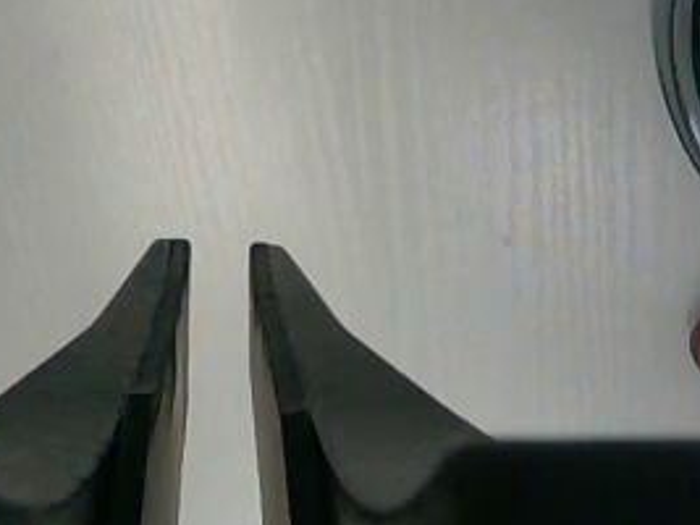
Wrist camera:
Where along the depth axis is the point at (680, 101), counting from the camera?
roughly 23.2cm
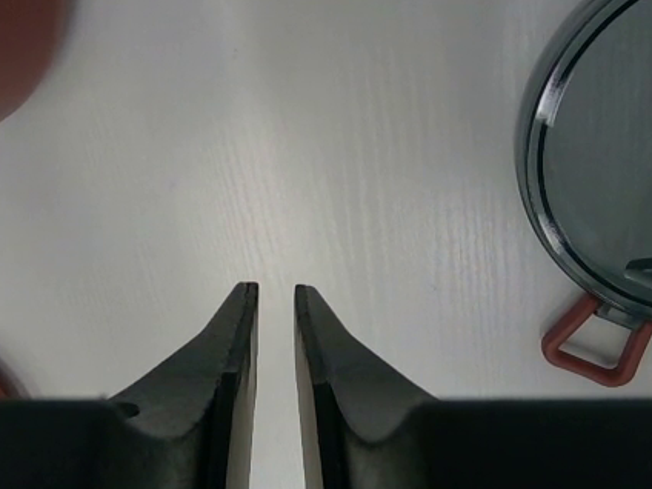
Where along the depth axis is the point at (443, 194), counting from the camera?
roughly 25.4cm
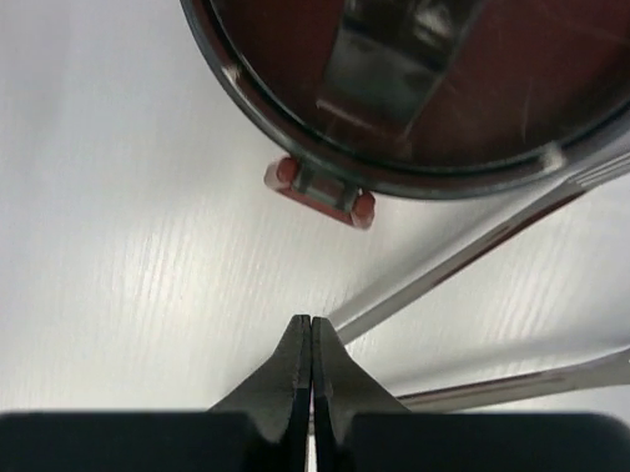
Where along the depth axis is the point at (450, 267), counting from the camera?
roughly 24.8cm
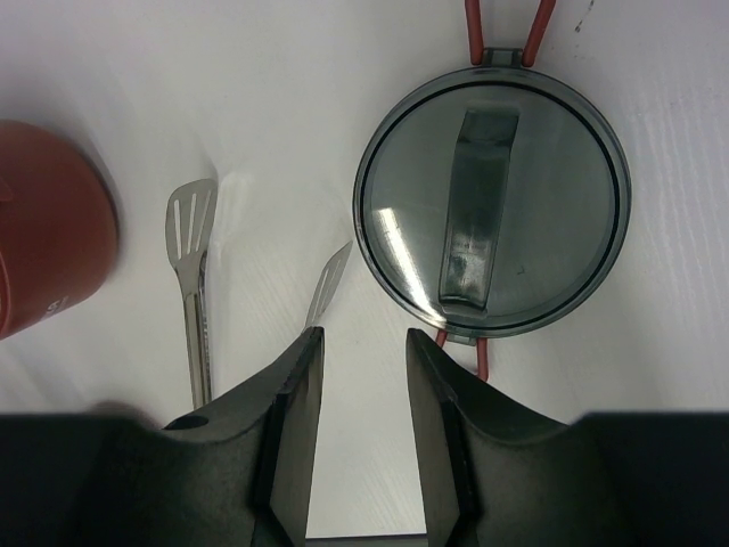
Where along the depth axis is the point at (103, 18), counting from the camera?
roughly 27.9cm
